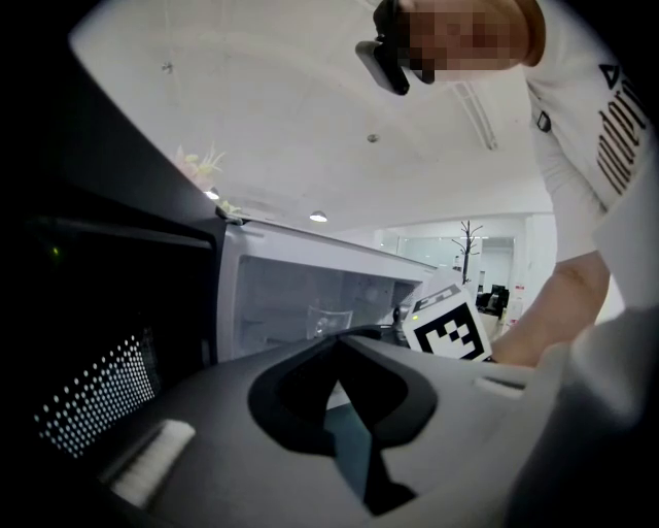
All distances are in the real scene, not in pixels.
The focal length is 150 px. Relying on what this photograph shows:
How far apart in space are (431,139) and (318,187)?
330.4cm

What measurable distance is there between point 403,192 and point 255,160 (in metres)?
3.867

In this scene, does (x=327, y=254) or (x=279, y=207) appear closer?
(x=327, y=254)

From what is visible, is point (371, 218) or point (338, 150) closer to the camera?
point (338, 150)

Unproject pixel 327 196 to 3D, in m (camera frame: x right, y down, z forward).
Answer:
(-0.125, -2.173, 4.940)

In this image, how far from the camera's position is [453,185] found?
231.9cm

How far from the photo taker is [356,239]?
4.930m

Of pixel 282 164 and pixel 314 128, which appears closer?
pixel 314 128

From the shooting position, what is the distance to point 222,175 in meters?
3.984

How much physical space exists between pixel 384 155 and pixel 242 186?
462.4cm

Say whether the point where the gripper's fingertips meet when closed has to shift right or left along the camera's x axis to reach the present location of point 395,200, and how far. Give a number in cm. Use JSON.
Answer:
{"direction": "right", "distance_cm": 153.6}

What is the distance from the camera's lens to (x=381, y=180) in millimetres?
3719

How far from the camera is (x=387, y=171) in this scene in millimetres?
3351

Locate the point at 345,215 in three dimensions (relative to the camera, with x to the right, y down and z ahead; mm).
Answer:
(458, -1540, 4999)

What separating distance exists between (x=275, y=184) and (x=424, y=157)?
168.14 inches

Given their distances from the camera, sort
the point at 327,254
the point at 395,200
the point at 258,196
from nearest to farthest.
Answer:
the point at 327,254 → the point at 395,200 → the point at 258,196

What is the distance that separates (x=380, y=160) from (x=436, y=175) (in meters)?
1.252

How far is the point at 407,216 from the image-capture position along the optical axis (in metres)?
3.219

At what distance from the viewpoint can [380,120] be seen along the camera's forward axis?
2.040 m

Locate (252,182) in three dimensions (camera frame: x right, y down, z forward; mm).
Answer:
(-2591, -2607, 4430)

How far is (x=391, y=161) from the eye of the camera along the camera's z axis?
117.42 inches

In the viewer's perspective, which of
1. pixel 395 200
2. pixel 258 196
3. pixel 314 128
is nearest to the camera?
pixel 314 128

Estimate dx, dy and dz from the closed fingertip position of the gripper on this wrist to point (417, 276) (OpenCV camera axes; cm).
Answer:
(13.8, -2.7, 13.2)

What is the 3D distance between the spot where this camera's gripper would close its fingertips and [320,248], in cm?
8.3

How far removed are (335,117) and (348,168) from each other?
1.450 metres

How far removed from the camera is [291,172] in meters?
3.966
